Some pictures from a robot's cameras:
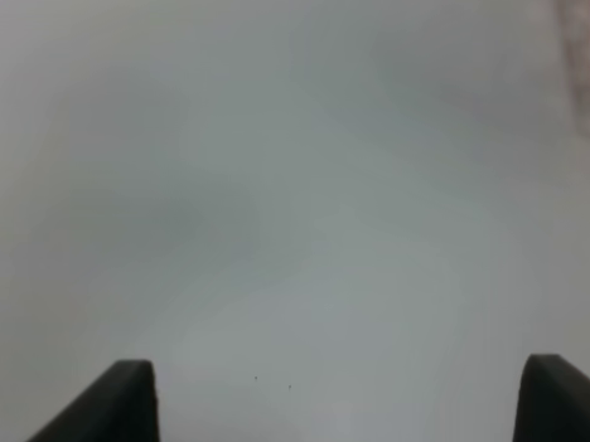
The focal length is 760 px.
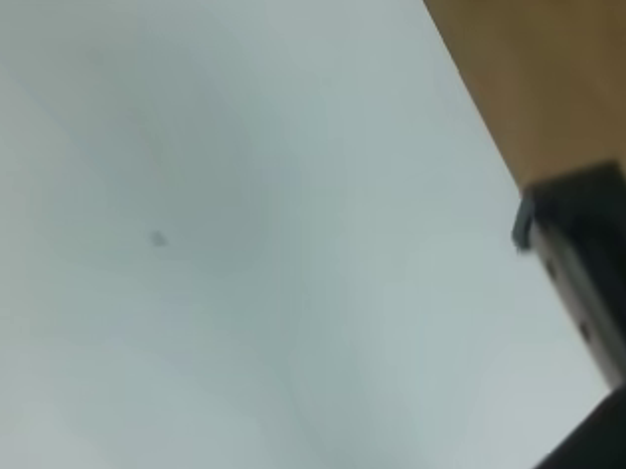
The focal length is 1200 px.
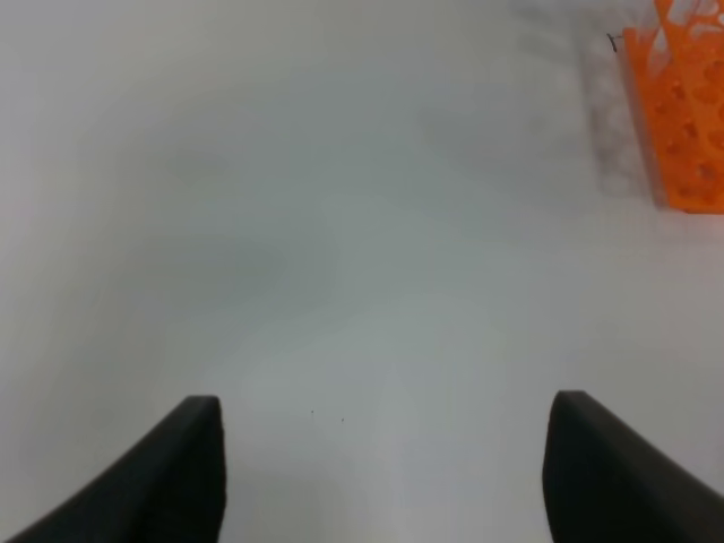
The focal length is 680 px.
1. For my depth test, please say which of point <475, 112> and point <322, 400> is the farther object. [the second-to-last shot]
Point <475, 112>.
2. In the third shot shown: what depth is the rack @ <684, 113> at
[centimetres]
45.3 cm.
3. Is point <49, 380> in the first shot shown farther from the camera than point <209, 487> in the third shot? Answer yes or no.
Yes.
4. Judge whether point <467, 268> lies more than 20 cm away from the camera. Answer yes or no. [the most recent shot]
Yes.
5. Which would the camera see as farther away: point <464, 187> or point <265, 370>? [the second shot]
Point <464, 187>.
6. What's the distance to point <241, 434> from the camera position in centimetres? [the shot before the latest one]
48.2 cm.
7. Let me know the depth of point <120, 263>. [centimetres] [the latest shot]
41.2 cm.
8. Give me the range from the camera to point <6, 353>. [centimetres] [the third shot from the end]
37.5 cm.
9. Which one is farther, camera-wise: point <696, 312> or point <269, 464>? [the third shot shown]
Point <696, 312>.
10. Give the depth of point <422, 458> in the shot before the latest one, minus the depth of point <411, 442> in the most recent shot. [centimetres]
20.5 cm.
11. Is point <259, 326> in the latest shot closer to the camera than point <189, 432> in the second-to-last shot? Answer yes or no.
Yes.
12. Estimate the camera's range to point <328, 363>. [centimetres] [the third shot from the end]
37.6 cm.
